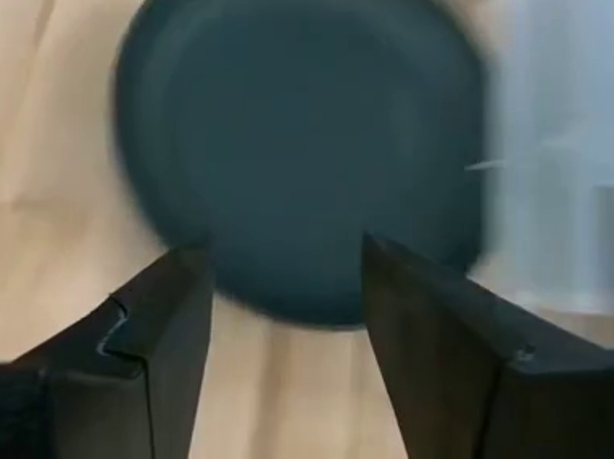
The approach-axis offset between the TCP and the dark teal plate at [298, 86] is 17.2cm.
